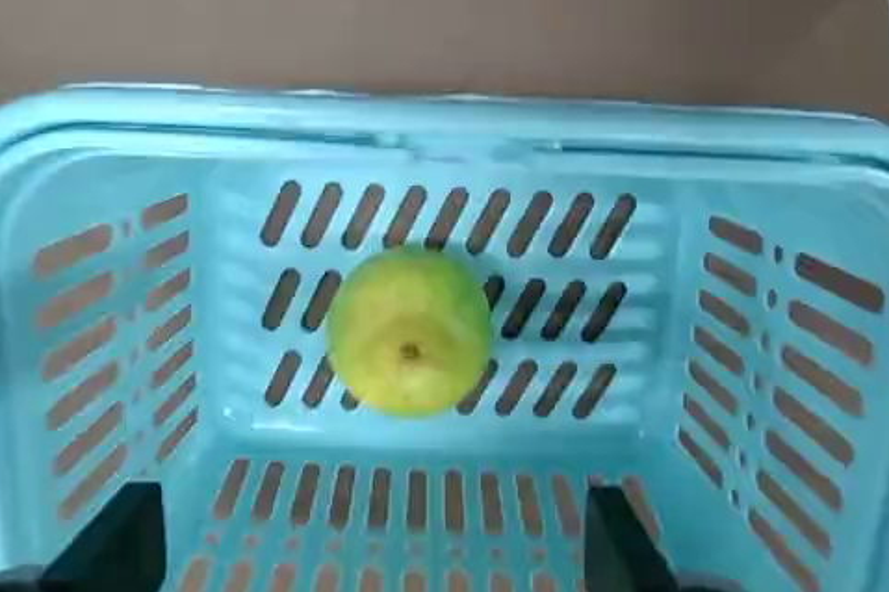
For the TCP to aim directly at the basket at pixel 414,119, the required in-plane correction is 0.7 centimeters to the right and 8.3 centimeters up.
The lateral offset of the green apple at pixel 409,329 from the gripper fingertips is 0.2 centimeters to the right.
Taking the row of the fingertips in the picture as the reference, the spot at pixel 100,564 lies below it.
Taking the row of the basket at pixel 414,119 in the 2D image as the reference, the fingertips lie below it.
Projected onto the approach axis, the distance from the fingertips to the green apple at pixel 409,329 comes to 17.2 centimeters.
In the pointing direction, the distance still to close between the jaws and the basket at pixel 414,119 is 4.8 centimeters.
